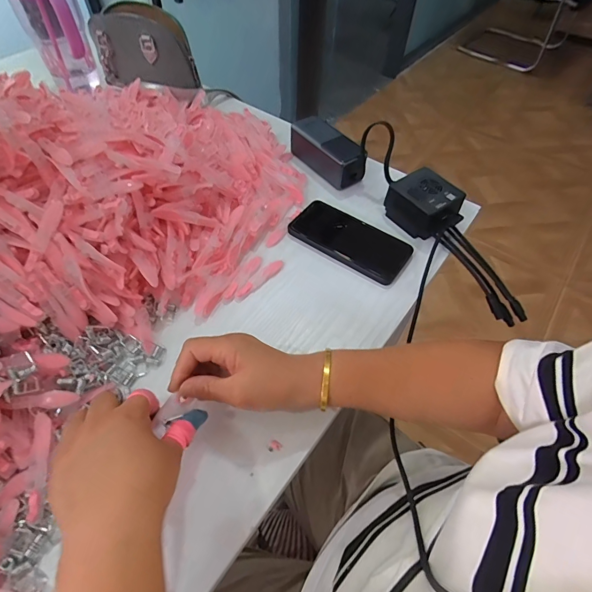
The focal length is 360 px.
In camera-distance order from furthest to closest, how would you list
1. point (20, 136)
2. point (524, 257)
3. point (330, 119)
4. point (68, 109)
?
point (330, 119) → point (524, 257) → point (68, 109) → point (20, 136)

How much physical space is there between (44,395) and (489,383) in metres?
0.411

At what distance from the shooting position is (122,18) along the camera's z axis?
0.581 meters

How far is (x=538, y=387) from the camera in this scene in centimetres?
28.4

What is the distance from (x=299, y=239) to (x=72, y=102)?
1.050ft

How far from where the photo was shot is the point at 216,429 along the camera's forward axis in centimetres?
34.0

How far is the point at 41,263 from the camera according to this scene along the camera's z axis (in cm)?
35.6

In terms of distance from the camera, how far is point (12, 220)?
37.1 cm

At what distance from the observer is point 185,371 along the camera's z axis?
1.038 ft

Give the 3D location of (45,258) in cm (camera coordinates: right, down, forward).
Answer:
(-25.4, -3.8, 36.9)

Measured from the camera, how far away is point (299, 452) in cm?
33.8

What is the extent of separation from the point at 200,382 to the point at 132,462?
0.275 feet

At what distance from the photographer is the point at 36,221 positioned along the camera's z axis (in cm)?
37.3

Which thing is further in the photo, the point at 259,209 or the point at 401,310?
the point at 259,209

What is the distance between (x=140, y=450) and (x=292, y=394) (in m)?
0.122

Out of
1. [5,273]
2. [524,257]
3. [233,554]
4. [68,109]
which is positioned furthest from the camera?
[524,257]

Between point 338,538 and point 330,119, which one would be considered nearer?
point 338,538

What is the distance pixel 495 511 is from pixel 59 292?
41.7 centimetres

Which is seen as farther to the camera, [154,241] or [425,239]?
[425,239]

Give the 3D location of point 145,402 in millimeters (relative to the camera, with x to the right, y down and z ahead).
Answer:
(-118, 83, 285)

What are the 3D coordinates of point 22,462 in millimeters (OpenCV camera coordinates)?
(-231, 141, 308)

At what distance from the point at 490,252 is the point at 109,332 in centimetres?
161.4

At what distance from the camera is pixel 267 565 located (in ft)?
1.468
